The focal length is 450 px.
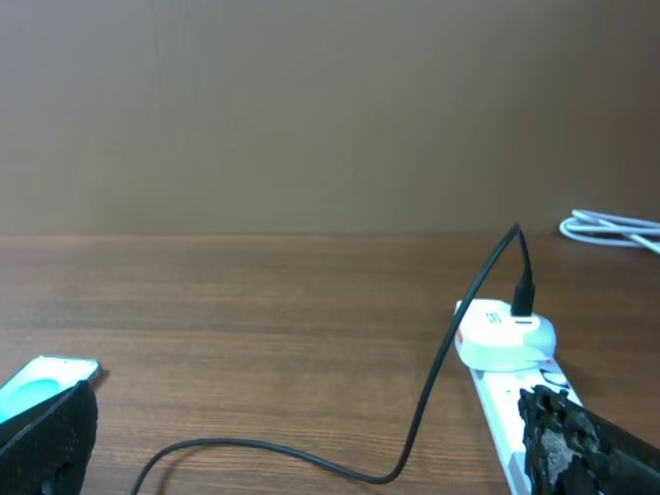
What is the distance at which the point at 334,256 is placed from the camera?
0.575 metres

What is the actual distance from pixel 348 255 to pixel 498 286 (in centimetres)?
18.3

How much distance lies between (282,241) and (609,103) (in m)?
0.449

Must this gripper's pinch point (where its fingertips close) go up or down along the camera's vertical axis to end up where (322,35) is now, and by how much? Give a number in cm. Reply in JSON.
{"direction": "up", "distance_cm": 28.8}

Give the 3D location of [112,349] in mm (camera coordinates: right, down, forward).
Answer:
(-203, 95, 405)

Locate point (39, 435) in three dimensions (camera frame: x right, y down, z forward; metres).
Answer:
(-0.049, 0.032, 0.073)

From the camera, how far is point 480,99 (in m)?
0.561

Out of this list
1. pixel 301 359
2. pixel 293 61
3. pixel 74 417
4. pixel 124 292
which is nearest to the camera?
pixel 74 417

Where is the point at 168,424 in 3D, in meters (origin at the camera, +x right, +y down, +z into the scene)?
(-0.121, 0.132, 0.328)

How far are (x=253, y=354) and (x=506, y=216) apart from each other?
0.413 metres

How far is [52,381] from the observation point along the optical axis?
0.356 meters

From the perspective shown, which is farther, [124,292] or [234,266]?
[234,266]

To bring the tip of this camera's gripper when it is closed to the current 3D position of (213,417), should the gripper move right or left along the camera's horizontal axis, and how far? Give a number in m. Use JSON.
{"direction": "left", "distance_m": 0.084}

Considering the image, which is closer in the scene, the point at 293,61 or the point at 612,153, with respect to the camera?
the point at 293,61

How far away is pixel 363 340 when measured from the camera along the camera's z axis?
41.9cm

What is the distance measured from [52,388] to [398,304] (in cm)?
32.5

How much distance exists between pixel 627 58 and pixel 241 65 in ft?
1.516

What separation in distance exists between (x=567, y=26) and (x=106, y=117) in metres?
0.579

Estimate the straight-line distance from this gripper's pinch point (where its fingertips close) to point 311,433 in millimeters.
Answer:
247

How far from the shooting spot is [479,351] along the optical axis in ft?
1.108

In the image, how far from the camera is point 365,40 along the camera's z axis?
0.532m

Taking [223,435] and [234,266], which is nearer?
[223,435]

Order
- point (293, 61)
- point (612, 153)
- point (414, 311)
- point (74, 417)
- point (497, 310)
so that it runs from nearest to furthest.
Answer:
point (74, 417)
point (497, 310)
point (414, 311)
point (293, 61)
point (612, 153)

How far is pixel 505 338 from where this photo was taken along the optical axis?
1.090 ft

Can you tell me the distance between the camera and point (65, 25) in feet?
1.730

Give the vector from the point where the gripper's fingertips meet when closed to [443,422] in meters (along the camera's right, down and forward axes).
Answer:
(0.087, 0.094, 0.236)

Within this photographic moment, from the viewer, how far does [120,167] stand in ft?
1.986
